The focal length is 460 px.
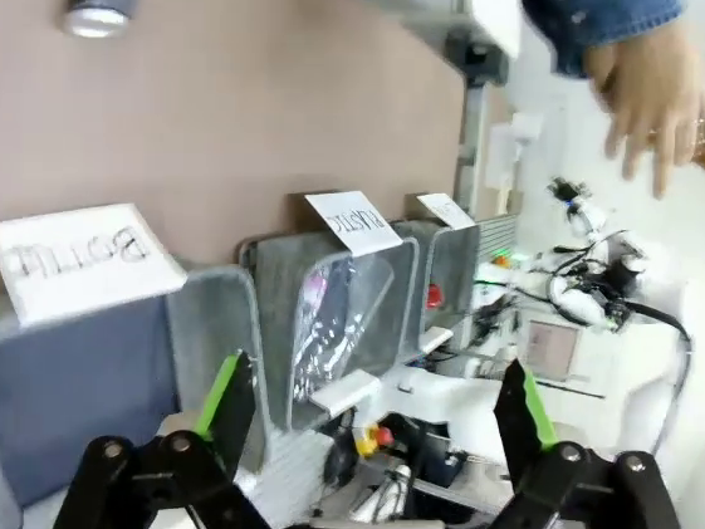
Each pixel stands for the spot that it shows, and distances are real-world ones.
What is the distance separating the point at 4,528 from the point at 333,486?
0.988 metres

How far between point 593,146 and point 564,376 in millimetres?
1732

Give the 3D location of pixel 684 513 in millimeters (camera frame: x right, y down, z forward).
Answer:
(2525, 1889, 2404)

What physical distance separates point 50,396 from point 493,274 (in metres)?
1.873

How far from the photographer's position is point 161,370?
0.426 metres

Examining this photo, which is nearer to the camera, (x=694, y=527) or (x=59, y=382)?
(x=59, y=382)

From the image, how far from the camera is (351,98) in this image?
630mm

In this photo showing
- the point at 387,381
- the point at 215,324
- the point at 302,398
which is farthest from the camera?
the point at 387,381

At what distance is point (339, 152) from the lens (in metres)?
0.634

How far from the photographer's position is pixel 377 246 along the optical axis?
0.569m

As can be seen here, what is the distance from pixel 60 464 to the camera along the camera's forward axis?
32.8cm

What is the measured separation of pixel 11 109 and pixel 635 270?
90.7cm

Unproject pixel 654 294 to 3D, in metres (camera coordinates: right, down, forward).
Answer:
(0.587, 0.060, 0.750)

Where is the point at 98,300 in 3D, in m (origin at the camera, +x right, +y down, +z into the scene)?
(-0.169, 0.025, 0.271)

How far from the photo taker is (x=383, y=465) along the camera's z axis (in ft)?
4.193

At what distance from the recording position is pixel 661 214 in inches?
107.73

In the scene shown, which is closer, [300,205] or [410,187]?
[300,205]

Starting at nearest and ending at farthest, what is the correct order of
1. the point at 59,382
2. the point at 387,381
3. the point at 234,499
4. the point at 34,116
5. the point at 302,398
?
the point at 234,499, the point at 34,116, the point at 59,382, the point at 302,398, the point at 387,381

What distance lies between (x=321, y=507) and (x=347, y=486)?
0.376 ft

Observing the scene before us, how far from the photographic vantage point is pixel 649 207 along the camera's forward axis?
9.145ft

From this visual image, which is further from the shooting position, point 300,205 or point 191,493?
point 300,205

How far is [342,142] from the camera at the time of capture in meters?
0.632

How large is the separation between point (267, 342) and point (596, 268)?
0.636 meters
